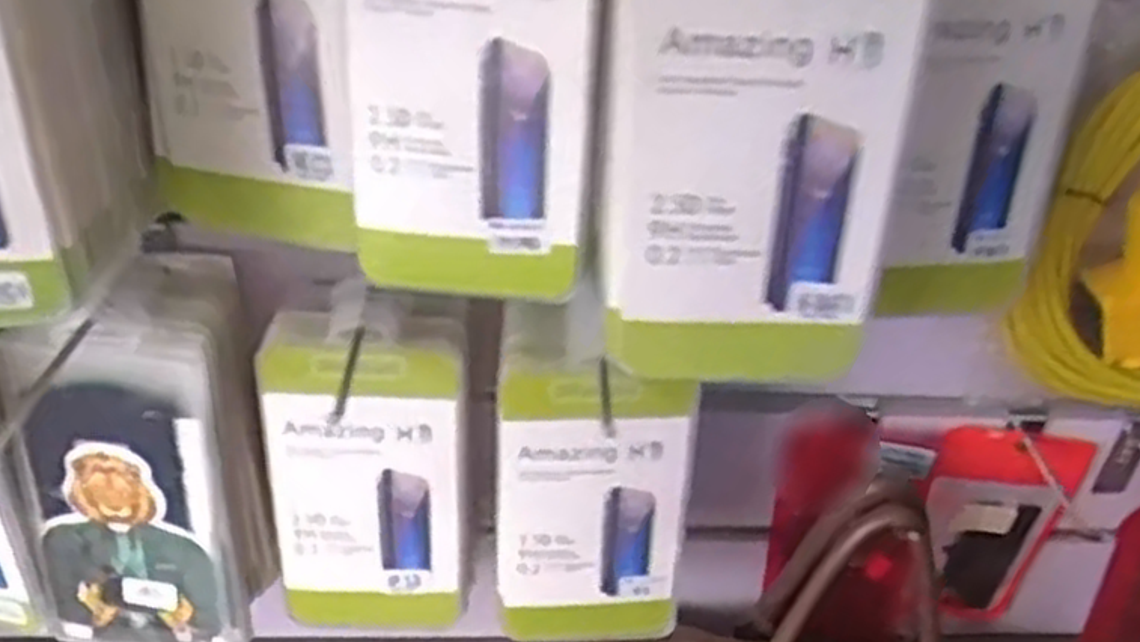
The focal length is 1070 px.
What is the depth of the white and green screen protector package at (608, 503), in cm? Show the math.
Edge pixels: (598, 364), (596, 640)
True size: about 13.8 cm
Size in pixels = sqrt((598 - 596)^2 + (640 - 364)^2) = 276 px
Distance from the camera = focal length * true size / size in pixels = 1070 * 13.8 / 276 = 53.5 cm
